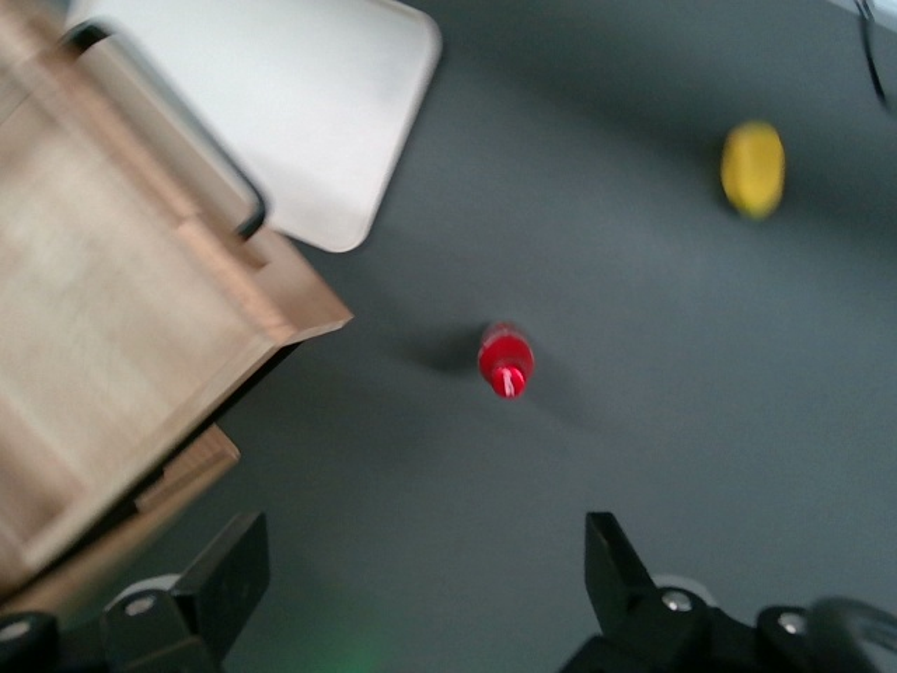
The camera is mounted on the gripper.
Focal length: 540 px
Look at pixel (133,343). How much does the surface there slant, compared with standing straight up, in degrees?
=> 83 deg
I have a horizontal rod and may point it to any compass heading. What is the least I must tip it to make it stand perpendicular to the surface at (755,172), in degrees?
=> 87 deg
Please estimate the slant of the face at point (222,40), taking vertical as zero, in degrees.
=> 90 deg
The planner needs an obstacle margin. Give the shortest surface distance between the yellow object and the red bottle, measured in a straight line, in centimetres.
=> 25cm
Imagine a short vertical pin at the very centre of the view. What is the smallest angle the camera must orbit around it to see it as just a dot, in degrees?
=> 10 deg
